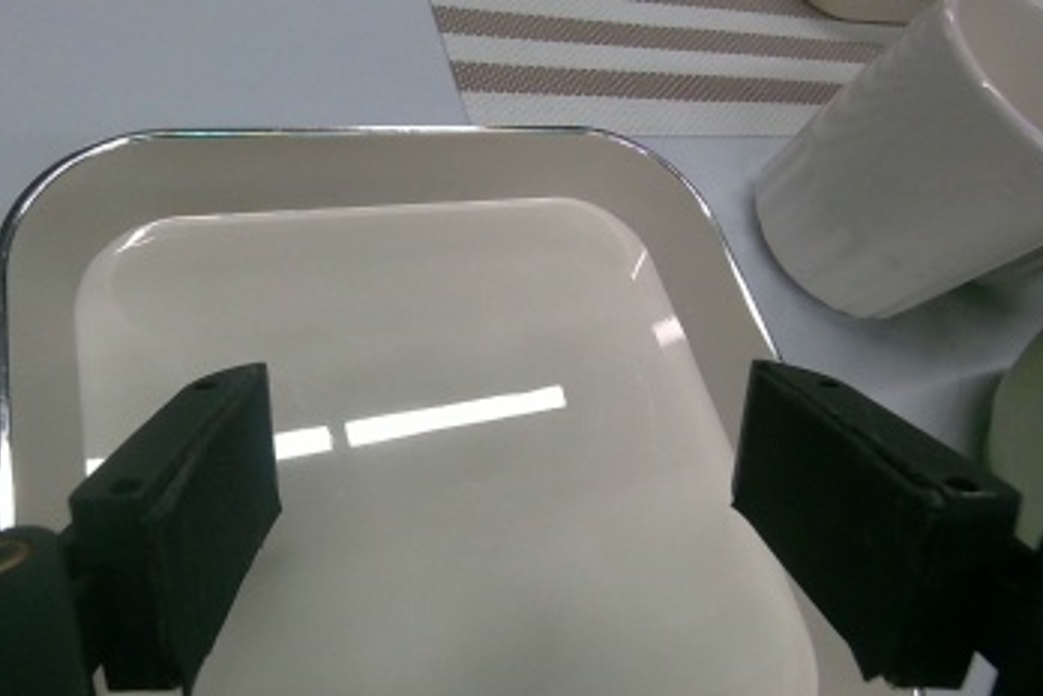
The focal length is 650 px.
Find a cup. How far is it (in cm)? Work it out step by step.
Pixel: (924, 160)
Endpoints: (884, 52), (985, 273)
Span in pixels = √((985 - 884)² + (273 - 52)²) = 243 px
Physical span ≈ 6.1 cm
Depth = focal length × physical span / span in pixels = 650 × 6.1 / 243 = 16.3 cm
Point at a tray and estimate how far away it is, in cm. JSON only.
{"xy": [409, 166], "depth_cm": 14.8}
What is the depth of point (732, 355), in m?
0.156
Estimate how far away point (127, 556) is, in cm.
6.0
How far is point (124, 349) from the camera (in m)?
0.125
